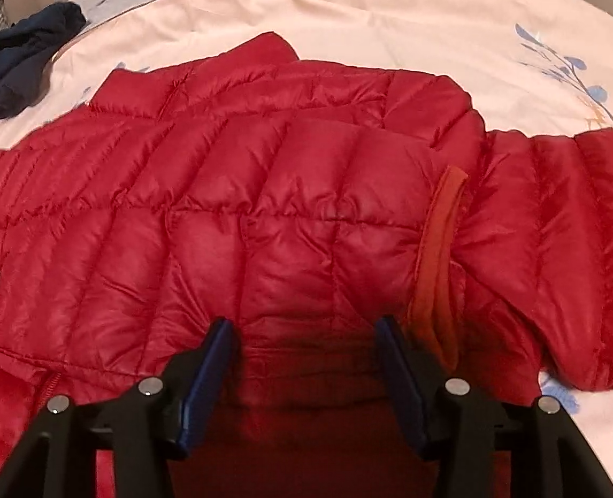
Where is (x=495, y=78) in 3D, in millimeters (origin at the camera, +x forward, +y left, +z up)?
(233, -172, 153)

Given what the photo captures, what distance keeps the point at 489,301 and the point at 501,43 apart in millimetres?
363

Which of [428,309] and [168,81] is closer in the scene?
[428,309]

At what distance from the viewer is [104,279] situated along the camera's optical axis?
0.378ft

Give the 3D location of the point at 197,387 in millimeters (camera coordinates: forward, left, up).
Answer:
(76, 28, -36)

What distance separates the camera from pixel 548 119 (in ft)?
0.64

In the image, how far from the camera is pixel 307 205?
4.81 inches

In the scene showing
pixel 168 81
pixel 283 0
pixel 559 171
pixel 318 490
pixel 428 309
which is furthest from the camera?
pixel 283 0

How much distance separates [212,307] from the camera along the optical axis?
111 mm

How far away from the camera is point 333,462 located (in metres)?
0.09

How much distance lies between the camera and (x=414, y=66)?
0.825 feet

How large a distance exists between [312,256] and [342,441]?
64 millimetres

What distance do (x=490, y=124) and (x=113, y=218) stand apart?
0.791 ft

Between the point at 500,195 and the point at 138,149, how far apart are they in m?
0.18

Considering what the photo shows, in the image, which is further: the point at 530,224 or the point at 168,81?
the point at 168,81

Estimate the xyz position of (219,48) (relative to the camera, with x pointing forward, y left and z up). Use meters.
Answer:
(0.334, 0.105, 0.241)

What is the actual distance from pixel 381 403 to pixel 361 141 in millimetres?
104

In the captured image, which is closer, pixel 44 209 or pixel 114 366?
pixel 114 366

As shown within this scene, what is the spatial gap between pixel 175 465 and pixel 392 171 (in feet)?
0.44

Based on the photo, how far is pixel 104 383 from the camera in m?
0.10

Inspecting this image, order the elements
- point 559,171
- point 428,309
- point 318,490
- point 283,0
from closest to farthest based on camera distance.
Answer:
point 318,490 → point 428,309 → point 559,171 → point 283,0

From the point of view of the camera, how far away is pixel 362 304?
109 millimetres

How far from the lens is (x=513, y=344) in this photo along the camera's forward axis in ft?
0.32
